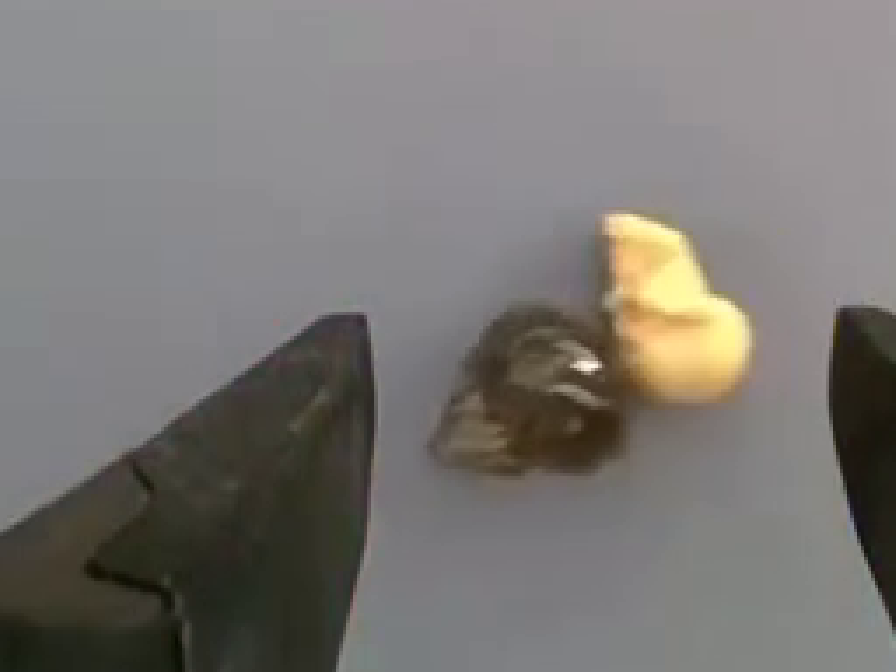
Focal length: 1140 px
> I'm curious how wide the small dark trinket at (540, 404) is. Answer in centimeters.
2.0 cm
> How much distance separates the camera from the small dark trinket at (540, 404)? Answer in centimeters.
13.1 cm
